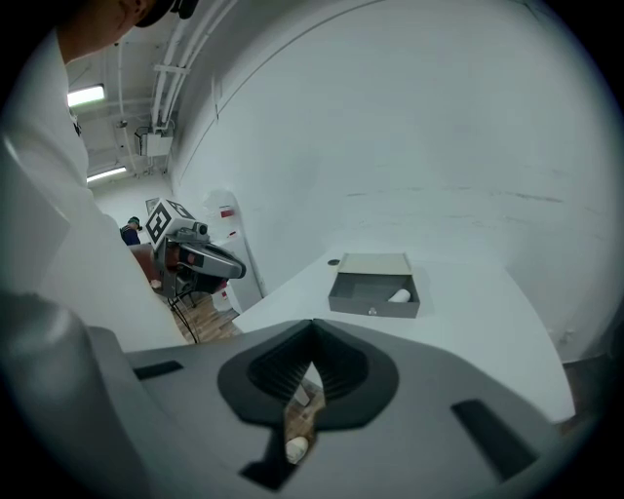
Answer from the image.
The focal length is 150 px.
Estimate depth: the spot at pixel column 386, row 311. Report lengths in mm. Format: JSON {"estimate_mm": 301}
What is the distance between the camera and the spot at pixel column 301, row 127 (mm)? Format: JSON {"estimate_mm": 583}
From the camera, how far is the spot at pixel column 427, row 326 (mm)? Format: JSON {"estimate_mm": 260}
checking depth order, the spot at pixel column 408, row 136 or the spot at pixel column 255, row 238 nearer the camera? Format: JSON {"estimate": "spot at pixel column 408, row 136"}
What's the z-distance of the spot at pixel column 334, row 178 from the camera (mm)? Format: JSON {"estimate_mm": 598}
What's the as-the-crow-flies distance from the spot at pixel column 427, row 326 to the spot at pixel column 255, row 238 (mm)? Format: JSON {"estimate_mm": 1050}
